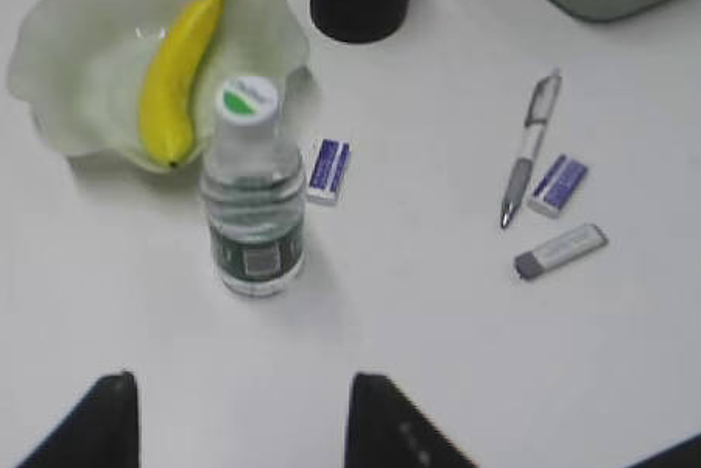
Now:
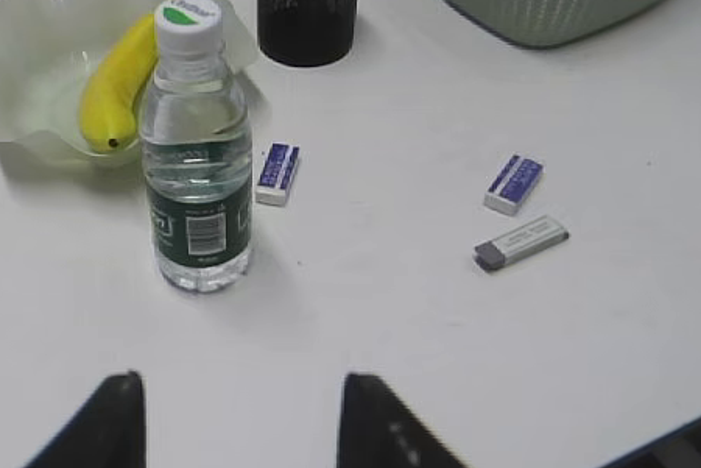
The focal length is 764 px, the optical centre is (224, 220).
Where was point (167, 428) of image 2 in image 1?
[228, 432]
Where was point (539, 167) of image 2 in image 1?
[585, 170]
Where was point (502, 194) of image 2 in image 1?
[546, 199]
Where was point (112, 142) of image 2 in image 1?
[172, 164]
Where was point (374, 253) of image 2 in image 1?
[418, 259]
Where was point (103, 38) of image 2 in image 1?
[156, 13]
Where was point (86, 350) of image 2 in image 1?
[155, 355]
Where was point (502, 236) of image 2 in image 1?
[542, 246]
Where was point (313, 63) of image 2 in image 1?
[366, 38]
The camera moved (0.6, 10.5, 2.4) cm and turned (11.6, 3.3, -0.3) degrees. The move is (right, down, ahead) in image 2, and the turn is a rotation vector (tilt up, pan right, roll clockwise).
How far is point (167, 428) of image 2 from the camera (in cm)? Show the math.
Same point in image 1: (228, 432)
Lens distortion: small
With the camera's turn undone = (228, 432) rotated by (-11.6, -3.3, 0.3) degrees = (181, 612)
Shift in y = 612 - 428 = 184 px
Pixels from centre = 612 - 220 = 392 px
Depth = (focal length × move down - pixels from centre × move ahead) / shift = (764 × 10.5 - 392 × 2.4) / 184 = (8022 - 940.8) / 184 = 7081.2 / 184 = 38.5 cm
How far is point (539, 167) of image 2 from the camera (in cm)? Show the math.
Same point in image 1: (585, 170)
Lens distortion: small
With the camera's turn undone = (585, 170) rotated by (-11.6, -3.3, 0.3) degrees = (535, 327)
Shift in y = 327 - 167 = 160 px
Pixels from centre = 327 - 220 = 107 px
Depth = (focal length × move down - pixels from centre × move ahead) / shift = (764 × 10.5 - 107 × 2.4) / 160 = (8022 - 256.8) / 160 = 7765.2 / 160 = 48.5 cm
